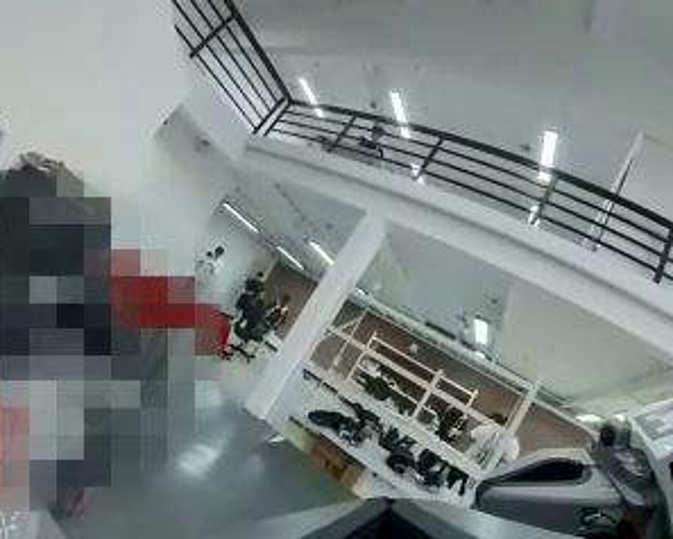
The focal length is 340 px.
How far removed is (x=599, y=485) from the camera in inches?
7.10

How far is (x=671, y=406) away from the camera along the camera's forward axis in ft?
0.61

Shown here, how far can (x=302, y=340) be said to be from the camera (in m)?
3.22

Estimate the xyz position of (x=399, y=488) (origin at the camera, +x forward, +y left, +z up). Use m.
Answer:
(2.425, -0.490, -1.795)

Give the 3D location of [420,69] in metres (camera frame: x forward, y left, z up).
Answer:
(5.412, -1.288, 3.390)

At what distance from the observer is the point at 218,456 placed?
2050 mm

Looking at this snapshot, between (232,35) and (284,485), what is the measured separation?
4.84 m

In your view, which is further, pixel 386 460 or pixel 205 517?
pixel 386 460

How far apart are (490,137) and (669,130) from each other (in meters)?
2.95

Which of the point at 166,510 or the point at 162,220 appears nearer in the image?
the point at 166,510

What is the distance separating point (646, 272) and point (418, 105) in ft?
16.70

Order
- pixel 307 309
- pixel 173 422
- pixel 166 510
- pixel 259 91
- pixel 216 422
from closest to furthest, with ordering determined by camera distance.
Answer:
pixel 166 510, pixel 173 422, pixel 216 422, pixel 307 309, pixel 259 91

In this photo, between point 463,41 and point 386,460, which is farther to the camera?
point 463,41

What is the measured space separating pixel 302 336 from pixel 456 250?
5.428 feet

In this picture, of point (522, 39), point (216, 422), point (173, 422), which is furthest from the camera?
point (522, 39)

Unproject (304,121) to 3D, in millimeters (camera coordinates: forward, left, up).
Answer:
(5197, 502, 2244)

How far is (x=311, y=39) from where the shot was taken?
6017 millimetres

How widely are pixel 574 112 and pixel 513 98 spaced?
966 mm

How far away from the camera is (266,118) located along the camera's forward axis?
4.98 m

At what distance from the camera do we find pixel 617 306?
2233 millimetres

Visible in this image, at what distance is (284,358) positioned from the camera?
3.22 metres

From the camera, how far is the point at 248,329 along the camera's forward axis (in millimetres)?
6312

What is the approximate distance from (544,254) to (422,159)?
202.0cm
